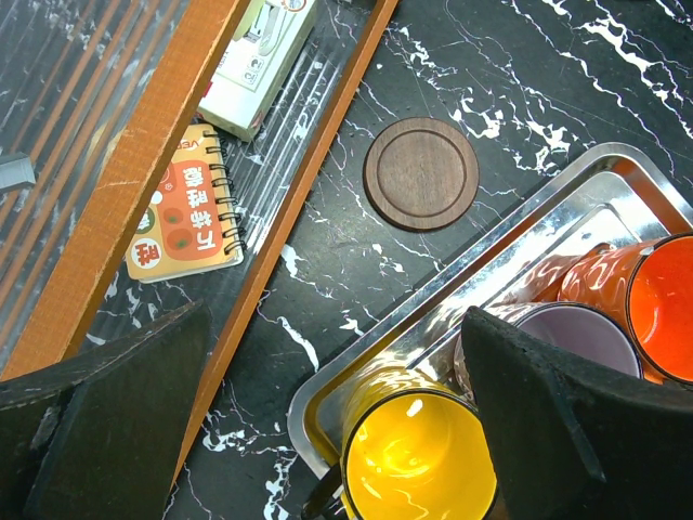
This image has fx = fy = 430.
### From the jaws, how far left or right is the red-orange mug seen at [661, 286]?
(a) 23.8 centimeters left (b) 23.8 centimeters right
b

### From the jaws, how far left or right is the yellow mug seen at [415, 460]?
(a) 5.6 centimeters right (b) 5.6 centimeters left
a

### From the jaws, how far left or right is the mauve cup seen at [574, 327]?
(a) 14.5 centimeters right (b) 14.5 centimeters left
a

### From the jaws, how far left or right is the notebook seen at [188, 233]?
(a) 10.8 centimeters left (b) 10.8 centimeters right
a

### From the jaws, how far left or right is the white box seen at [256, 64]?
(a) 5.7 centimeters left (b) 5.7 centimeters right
a

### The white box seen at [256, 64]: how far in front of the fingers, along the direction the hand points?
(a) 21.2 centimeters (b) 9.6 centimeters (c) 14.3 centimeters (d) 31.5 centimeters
a

